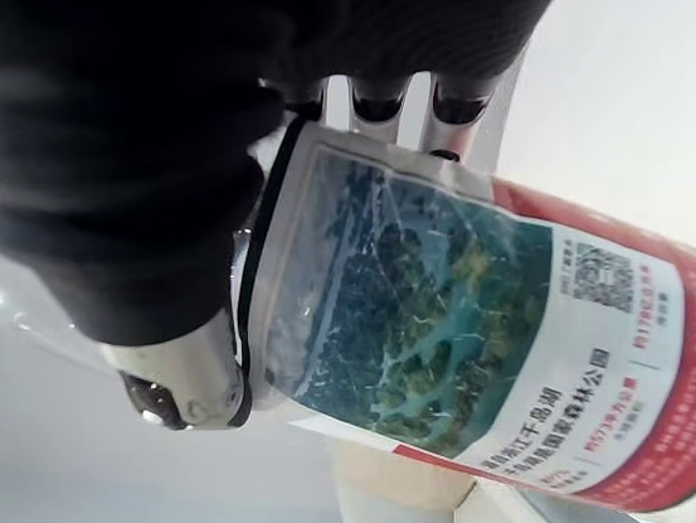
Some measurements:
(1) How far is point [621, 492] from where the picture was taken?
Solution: It's roughly 3.8 inches from the lens.
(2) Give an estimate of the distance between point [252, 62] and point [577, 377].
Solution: Close to 3.6 inches.
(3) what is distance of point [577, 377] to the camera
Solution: Approximately 3.5 inches.
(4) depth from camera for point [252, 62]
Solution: Maybe 1.9 inches.
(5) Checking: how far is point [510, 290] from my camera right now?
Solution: 3.4 inches or so.
